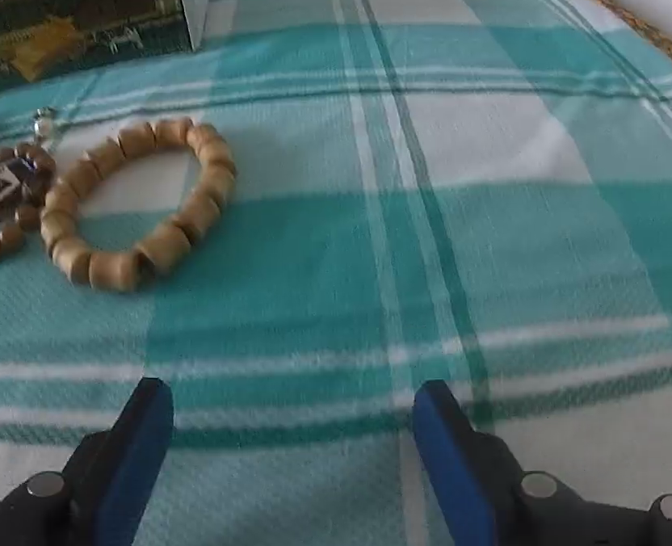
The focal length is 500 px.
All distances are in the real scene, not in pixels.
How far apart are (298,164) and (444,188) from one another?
0.060 metres

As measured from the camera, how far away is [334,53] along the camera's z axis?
269 millimetres

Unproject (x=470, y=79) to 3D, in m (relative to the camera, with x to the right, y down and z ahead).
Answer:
(0.075, -0.104, 0.249)

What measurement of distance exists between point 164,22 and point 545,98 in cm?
22.4

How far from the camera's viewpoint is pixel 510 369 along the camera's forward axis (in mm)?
137

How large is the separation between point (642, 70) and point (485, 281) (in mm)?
233

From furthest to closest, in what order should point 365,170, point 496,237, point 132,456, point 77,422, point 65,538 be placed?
point 365,170, point 496,237, point 77,422, point 132,456, point 65,538

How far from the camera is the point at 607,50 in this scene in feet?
0.931

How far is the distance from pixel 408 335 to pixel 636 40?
0.320 meters

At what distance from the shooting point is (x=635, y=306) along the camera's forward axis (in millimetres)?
150

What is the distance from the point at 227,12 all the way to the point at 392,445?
324mm

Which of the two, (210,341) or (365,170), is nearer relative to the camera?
(210,341)

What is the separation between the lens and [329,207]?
7.20 inches

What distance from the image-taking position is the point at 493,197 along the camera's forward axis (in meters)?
0.185

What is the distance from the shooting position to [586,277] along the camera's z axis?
6.25 inches

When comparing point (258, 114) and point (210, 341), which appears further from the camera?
point (258, 114)

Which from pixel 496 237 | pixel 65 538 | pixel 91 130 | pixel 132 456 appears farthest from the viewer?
pixel 91 130

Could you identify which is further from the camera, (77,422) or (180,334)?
(180,334)

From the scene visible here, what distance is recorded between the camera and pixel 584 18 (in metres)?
0.317

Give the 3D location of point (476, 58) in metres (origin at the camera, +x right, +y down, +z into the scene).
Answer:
(0.085, -0.125, 0.267)

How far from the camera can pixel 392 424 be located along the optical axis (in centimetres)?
12.8

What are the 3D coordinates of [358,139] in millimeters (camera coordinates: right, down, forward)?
(10, -58, 211)

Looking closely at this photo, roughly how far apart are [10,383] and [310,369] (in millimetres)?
97
